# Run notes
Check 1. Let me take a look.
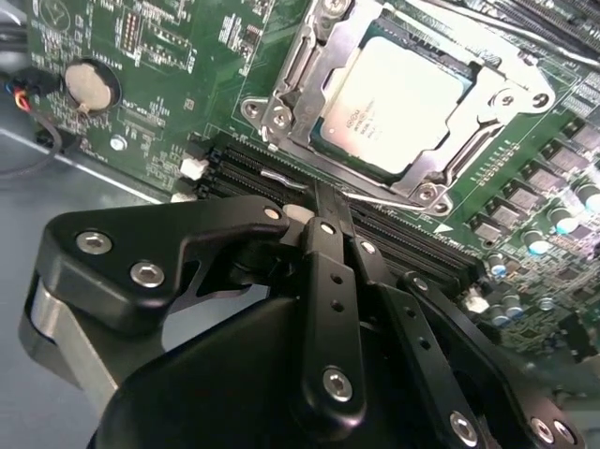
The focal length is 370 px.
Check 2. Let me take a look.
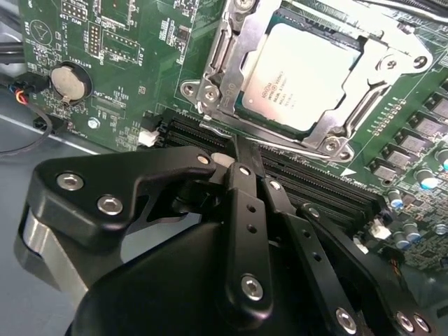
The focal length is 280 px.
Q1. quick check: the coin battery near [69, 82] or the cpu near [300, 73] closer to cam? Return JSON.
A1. {"estimate": "cpu"}

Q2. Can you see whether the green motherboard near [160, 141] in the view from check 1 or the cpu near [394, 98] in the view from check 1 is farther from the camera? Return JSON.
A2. {"estimate": "green motherboard"}

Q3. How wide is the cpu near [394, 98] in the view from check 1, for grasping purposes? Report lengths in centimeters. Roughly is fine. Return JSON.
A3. {"estimate_cm": 4}

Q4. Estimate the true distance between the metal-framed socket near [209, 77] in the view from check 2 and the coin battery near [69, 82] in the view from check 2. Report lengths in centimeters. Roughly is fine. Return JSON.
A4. {"estimate_cm": 8}

